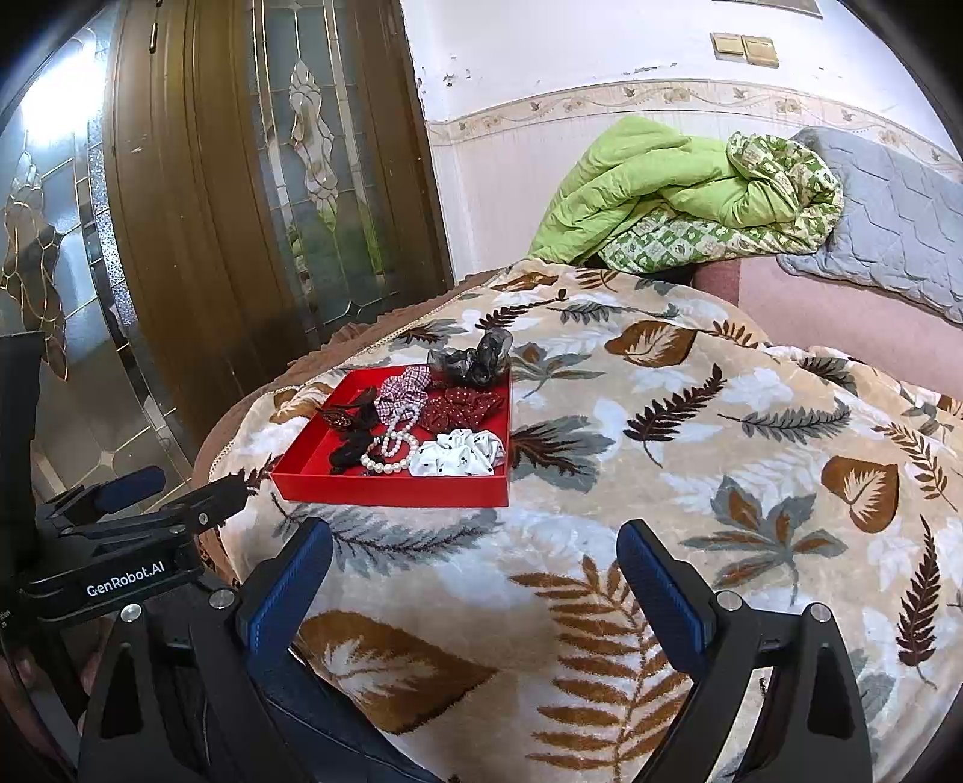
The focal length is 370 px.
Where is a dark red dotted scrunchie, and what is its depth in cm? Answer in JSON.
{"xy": [461, 406], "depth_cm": 41.0}
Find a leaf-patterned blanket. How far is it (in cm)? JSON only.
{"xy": [693, 452], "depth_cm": 34.0}
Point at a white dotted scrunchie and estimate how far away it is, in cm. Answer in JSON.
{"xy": [458, 453], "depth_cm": 30.5}
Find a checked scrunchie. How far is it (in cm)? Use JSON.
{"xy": [405, 387], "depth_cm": 44.3}
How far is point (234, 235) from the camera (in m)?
0.695
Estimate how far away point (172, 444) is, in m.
0.720
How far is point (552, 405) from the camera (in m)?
0.444
